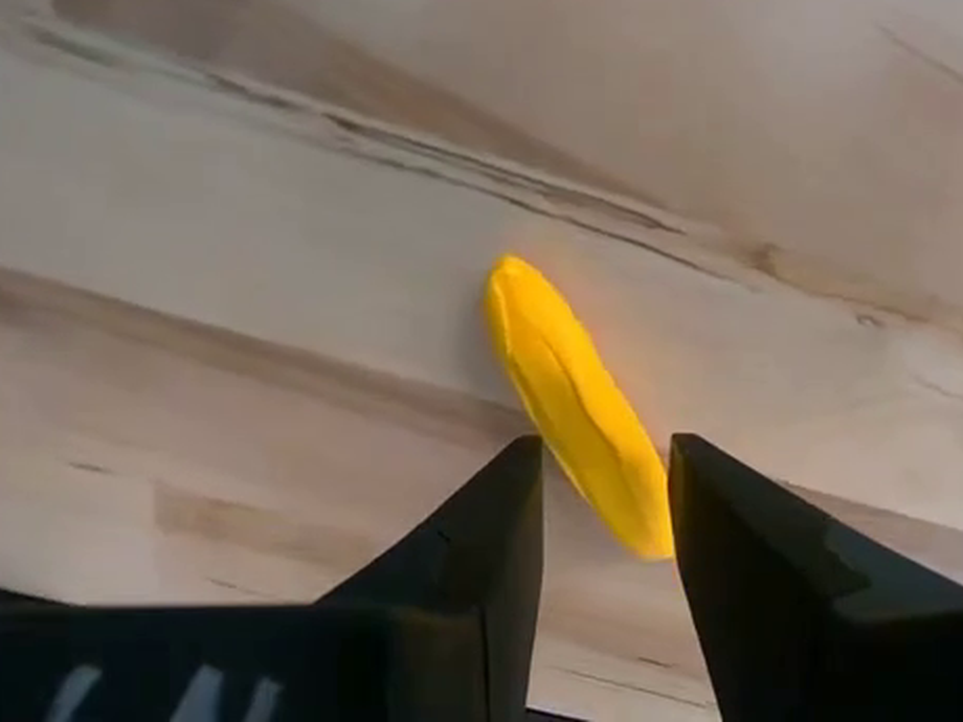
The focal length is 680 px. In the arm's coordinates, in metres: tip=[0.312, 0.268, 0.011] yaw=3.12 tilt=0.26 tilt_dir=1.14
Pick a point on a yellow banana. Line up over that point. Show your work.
Yellow banana: pixel (576, 407)
Where the gripper would land: (619, 429)
Offset right in the picture ≈ -0.008 m
Offset up in the picture ≈ 0.005 m
Picture right, in the arm's axes = (cos(yaw), sin(yaw)) = (cos(3.12), sin(3.12)) = (-1.000, 0.022)
Picture up, in the arm's axes = (-sin(yaw), cos(yaw)) = (-0.022, -1.000)
Move = offset right × picture right + offset up × picture up = -0.008 × (-1.000, 0.022) + 0.005 × (-0.022, -1.000) = (0.008, -0.005) m
New position = tip + move = (0.312, 0.268) + (0.008, -0.005) = (0.320, 0.263) m
Length of the move = √(0.008² + (-0.005)²) = 0.009 m
Lined up already (within 0.02 m)? 0.009 < 0.02, so yes
